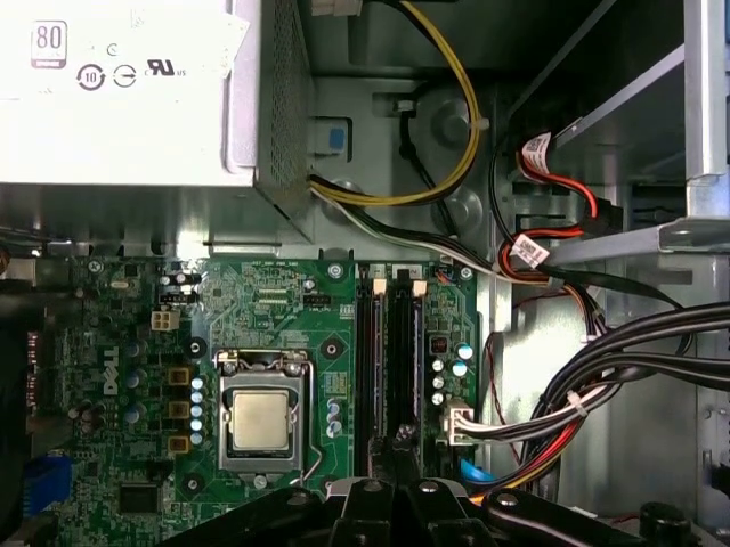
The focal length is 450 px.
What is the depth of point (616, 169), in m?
0.228
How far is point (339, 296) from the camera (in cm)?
25.2
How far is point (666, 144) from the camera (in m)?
0.187
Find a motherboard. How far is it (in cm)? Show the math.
Pixel: (224, 382)
Endpoints: (54, 401), (476, 401)
Size in the image = 476 - 54 = 422 px
Physical size ~ 23.4 cm
Distance = focal length * physical size / size in the image = 450 * 23.4 / 422 = 25.0 cm
